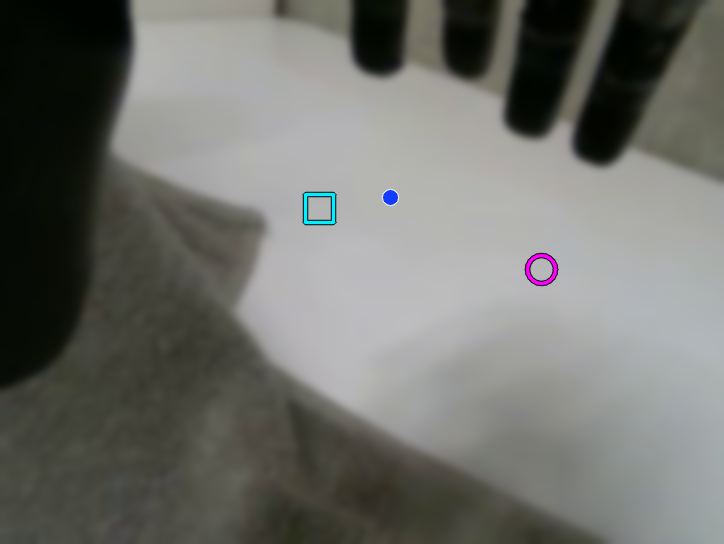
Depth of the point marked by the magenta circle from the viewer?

approximately 361 millimetres

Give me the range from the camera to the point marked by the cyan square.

approximately 383 millimetres

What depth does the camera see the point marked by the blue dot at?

approximately 410 millimetres

